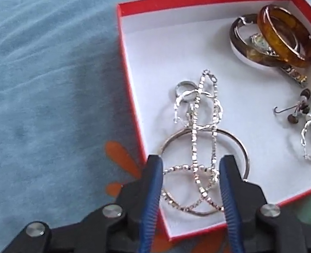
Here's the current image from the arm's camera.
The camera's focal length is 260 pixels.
how far is pixel <84, 149> from pixel <50, 107> in real life
(A) 52 mm (B) 25 mm
(A) 52 mm
Depth estimate for pixel <50, 107>, please.
(A) 457 mm (B) 96 mm (C) 210 mm (D) 997 mm
(C) 210 mm
Which object has the greater depth, pixel <104, 36> or pixel <40, 197>?
(A) pixel <40, 197> (B) pixel <104, 36>
(B) pixel <104, 36>
